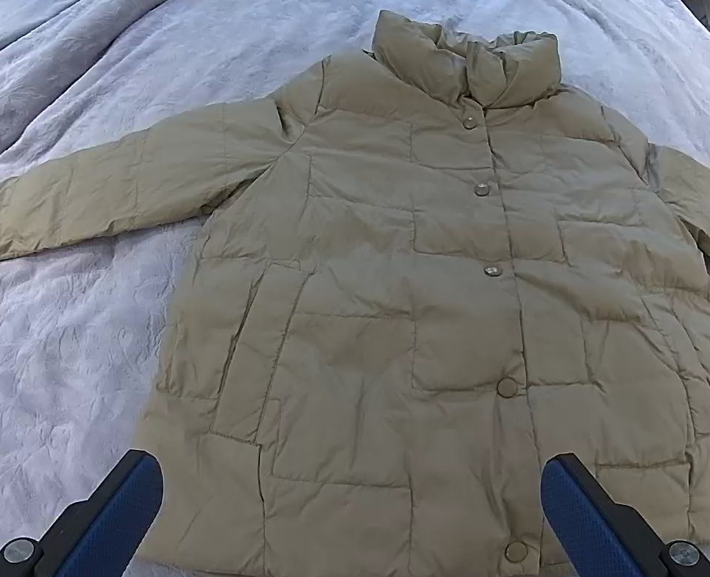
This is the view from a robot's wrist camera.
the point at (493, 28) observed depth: 602 mm
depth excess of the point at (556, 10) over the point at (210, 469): 370 mm
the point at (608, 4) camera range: 696 mm
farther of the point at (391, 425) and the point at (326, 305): the point at (326, 305)
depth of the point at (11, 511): 282 mm
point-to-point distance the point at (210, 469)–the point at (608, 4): 1032 mm
